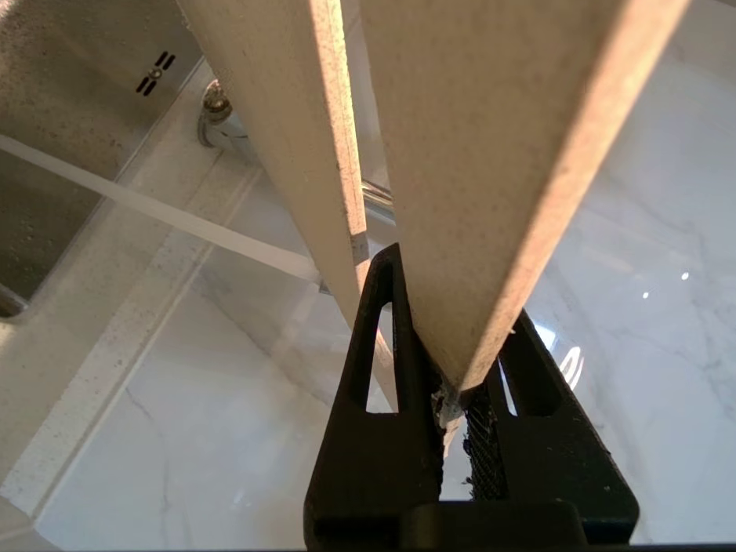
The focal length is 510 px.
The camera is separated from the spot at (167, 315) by 52.3 centimetres.
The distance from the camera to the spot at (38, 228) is 45.1 centimetres.
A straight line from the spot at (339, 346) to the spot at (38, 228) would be 29.0 centimetres long.
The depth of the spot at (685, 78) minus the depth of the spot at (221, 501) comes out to 7.2 centimetres.
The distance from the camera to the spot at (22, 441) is 47.4 centimetres.
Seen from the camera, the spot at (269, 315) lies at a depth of 51.7 centimetres.
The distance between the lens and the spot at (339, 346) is 50.5 centimetres.
